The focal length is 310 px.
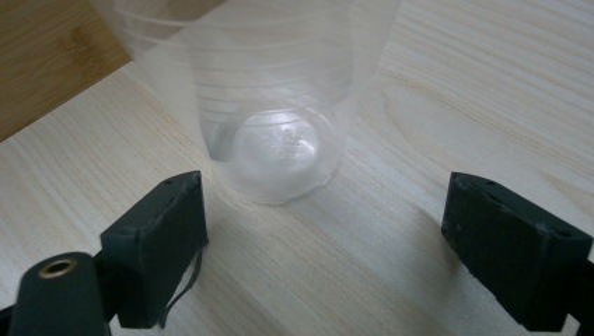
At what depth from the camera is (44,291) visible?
0.05 meters

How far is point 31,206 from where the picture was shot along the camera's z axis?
10.7cm

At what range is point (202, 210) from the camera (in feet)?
0.29

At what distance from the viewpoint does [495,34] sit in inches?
5.92

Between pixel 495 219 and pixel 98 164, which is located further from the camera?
pixel 98 164

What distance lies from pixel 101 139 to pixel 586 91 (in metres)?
0.20

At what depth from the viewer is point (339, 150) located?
4.60 inches

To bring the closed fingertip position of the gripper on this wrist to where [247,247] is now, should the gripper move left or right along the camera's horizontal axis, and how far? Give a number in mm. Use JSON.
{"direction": "left", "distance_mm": 25}

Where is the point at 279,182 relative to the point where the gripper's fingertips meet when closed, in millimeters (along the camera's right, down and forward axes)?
(-15, -1, -3)

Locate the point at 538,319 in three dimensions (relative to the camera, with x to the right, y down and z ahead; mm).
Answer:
(48, 30, 60)

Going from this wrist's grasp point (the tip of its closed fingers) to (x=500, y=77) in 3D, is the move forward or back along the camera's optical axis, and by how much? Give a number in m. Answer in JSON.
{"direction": "forward", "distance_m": 0.023}

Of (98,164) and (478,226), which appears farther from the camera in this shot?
(98,164)

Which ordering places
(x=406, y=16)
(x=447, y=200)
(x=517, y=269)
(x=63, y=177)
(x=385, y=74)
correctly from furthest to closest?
(x=406, y=16) → (x=385, y=74) → (x=63, y=177) → (x=447, y=200) → (x=517, y=269)

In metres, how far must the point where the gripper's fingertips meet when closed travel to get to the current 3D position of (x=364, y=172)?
0.02

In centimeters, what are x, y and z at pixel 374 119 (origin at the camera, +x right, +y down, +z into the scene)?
(3.2, -2.0, 12.5)

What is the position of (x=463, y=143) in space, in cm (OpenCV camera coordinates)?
(6.5, -0.9, 11.8)

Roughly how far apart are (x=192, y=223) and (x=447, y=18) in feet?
0.52

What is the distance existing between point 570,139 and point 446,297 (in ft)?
0.28

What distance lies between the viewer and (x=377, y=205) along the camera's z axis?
10.6 centimetres

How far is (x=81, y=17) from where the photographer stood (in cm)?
11.7

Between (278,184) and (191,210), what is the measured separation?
3.7 cm

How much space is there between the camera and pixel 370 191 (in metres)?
0.11

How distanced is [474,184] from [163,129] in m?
0.11

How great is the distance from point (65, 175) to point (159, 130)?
0.04 m

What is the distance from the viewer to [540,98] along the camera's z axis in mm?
129

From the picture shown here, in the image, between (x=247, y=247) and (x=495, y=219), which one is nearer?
(x=495, y=219)

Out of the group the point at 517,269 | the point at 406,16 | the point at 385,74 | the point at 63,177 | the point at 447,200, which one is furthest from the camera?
the point at 406,16
